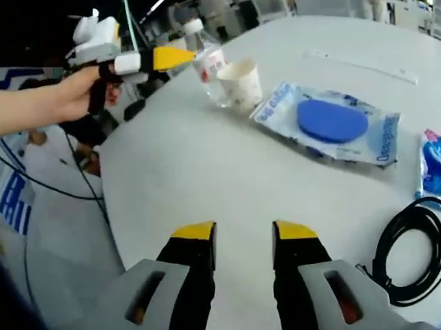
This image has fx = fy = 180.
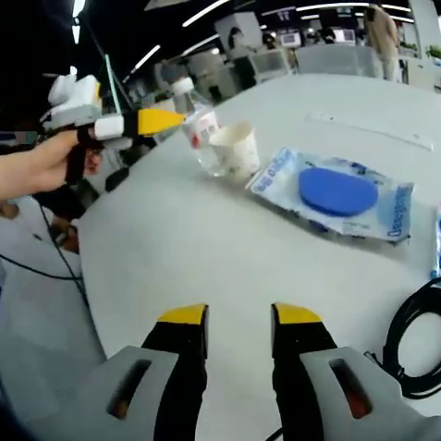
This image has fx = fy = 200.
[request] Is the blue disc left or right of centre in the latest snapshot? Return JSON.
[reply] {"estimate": "right"}
